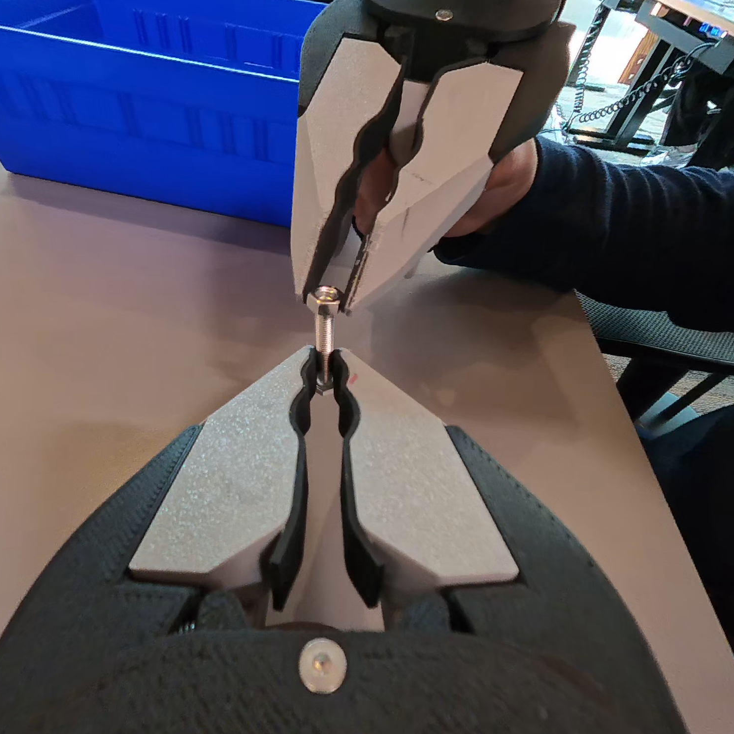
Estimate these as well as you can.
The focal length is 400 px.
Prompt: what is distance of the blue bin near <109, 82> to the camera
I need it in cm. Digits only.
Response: 24.9

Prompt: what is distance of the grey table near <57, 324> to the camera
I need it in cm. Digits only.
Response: 22.1

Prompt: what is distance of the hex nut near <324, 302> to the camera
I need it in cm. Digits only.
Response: 11.7

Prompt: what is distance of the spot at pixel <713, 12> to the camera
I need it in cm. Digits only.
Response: 172.1

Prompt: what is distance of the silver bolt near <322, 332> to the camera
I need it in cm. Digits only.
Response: 12.5

